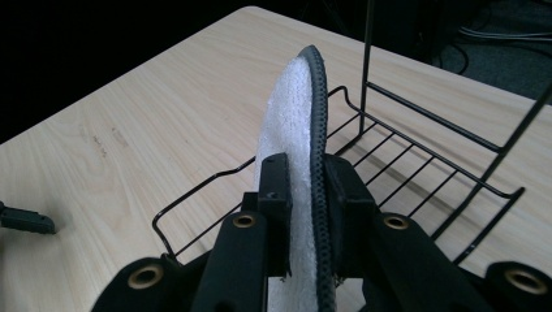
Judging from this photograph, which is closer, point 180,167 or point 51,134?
point 180,167

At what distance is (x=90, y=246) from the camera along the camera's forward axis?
0.26m

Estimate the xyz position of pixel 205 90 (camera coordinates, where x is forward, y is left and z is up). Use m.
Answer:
(0.375, 0.093, 0.087)

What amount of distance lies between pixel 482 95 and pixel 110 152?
40.9cm

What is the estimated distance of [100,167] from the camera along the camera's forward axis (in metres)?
0.32

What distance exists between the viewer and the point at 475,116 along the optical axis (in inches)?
10.39

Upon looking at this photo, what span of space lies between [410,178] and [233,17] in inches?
16.30

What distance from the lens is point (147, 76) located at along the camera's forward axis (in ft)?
1.40

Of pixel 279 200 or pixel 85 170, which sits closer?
pixel 279 200

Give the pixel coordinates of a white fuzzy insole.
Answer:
(290, 122)

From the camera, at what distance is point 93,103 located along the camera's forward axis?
1.349ft

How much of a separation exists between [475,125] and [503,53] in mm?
1329

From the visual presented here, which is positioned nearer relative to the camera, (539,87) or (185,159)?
(185,159)

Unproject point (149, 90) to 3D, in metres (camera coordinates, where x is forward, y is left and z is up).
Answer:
(0.402, 0.180, 0.093)

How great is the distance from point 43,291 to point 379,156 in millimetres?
314

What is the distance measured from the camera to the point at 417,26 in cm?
107.4

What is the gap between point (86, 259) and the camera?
25.0 centimetres

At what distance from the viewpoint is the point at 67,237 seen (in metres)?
0.27
